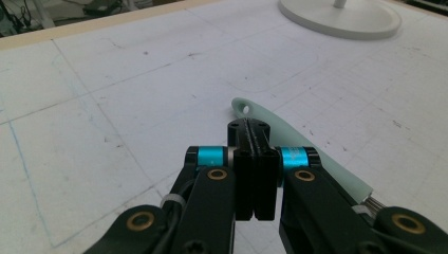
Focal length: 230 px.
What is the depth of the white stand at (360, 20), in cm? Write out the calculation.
Real size ≈ 18.9 cm
Opposite edges: (291, 20), (400, 20)
Size in the image = 400 − 291 = 109 px
Depth = focal length × real size / size in the image = 230 × 18.9 / 109 = 39.9 cm
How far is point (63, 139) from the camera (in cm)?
18.3
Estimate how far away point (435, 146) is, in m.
0.207
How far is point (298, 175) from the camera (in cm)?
6.9
